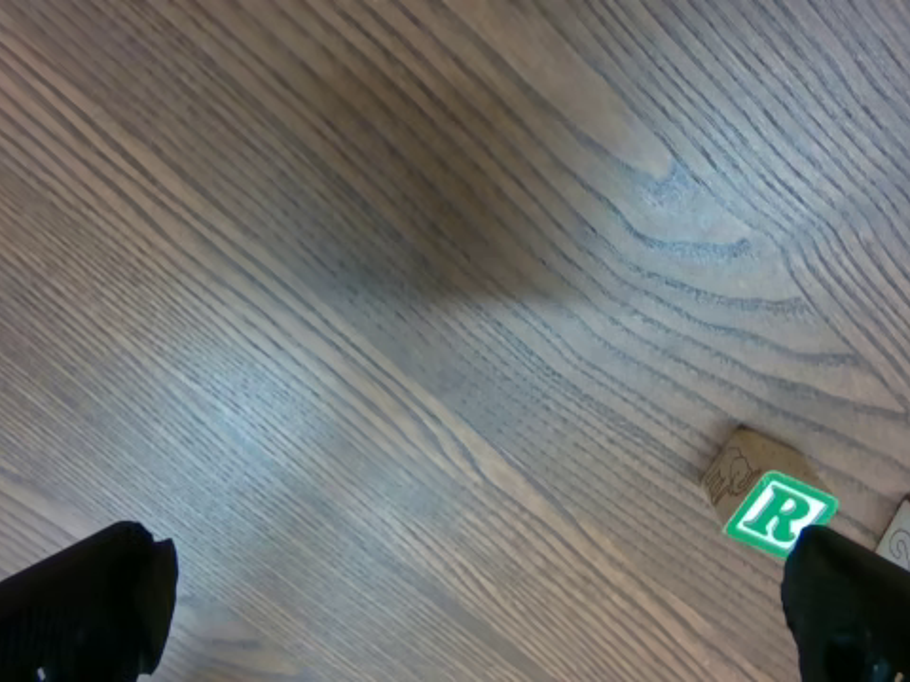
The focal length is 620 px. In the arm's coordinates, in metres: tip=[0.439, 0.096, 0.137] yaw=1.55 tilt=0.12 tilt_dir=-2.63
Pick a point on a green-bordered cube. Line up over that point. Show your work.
Green-bordered cube: at (768, 495)
Going straight down, the gripper lands at: (480, 300)
Error right in the picture ≈ 0.103 m
Error up in the picture ≈ -0.058 m
Picture right, in the arm's axes = (cos(yaw), sin(yaw)) = (cos(1.55), sin(1.55)) = (0.021, 1.000)
Picture up, in the arm's axes = (-sin(yaw), cos(yaw)) = (-1.000, 0.021)
Move = error right · picture right + error up · picture up = 0.103 · (0.021, 1.000) + (-0.058) · (-1.000, 0.021) = (0.060, 0.102) m
Goal = tip + move = (0.439, 0.096) + (0.060, 0.102) = (0.499, 0.198) m
Length of the move = √(0.060² + 0.102²) = 0.118 m
Lined up to begin with (within 0.02 m)? 0.118 ≥ 0.02, so no
